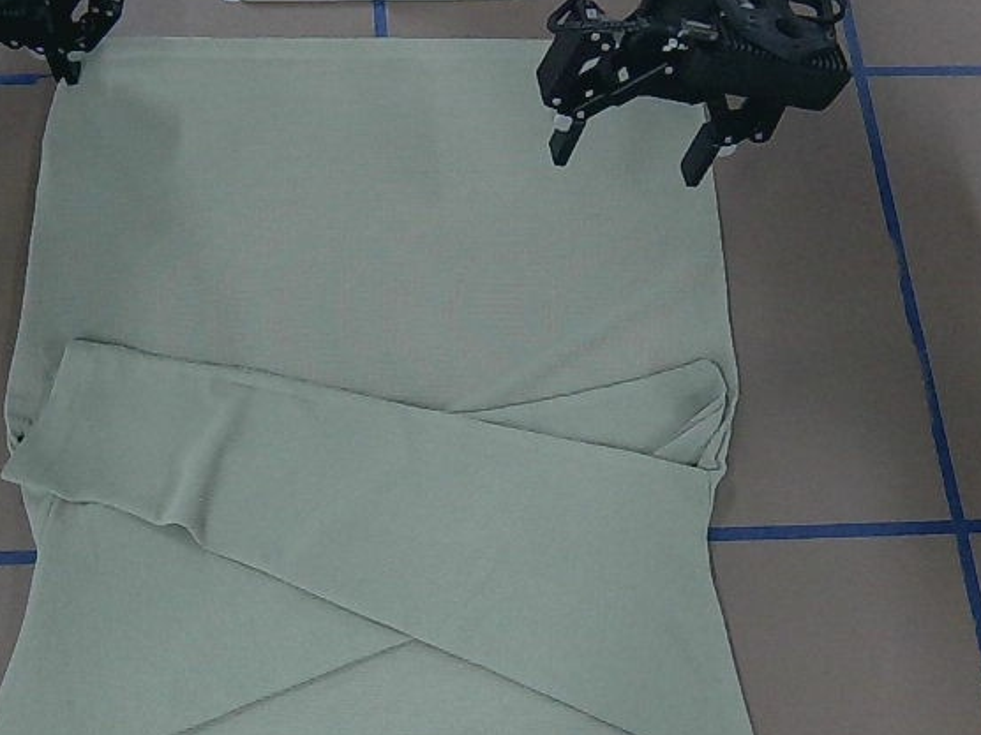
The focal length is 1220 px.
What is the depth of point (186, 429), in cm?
85.5
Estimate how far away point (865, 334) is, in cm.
92.1
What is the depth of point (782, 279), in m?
0.94
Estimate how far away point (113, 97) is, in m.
0.98
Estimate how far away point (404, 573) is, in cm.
81.9
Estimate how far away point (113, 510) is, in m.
0.81
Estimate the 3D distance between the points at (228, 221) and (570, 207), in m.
0.27
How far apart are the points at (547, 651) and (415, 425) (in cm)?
18.0
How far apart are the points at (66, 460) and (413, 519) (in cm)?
24.4
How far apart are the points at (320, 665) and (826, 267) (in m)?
0.49
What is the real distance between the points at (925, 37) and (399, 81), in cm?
45.7
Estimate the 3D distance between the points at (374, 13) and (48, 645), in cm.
57.0
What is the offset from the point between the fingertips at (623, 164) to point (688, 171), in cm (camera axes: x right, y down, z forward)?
4.3, 0.3, 0.9
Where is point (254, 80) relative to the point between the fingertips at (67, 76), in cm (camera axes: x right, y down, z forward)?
14.8, 0.0, 1.1
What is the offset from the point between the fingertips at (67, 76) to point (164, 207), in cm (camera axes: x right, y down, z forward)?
8.9, 11.1, -4.5
